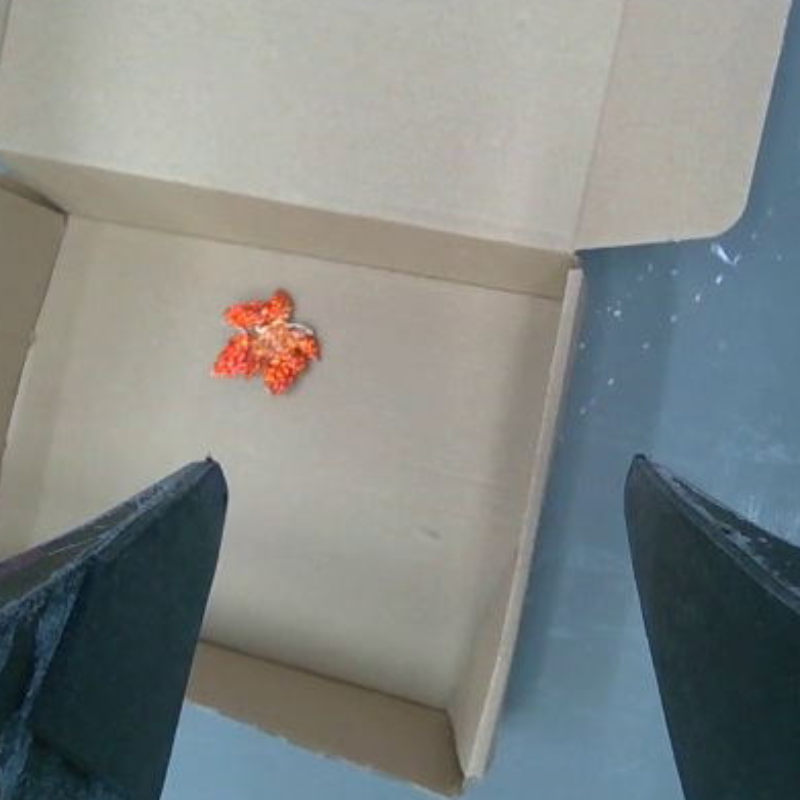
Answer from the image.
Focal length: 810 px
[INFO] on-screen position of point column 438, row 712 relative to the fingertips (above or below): below
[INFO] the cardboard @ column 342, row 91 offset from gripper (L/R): 1.3 in left
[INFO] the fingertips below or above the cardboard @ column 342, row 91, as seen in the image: below
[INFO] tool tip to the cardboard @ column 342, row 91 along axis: 7.7 in
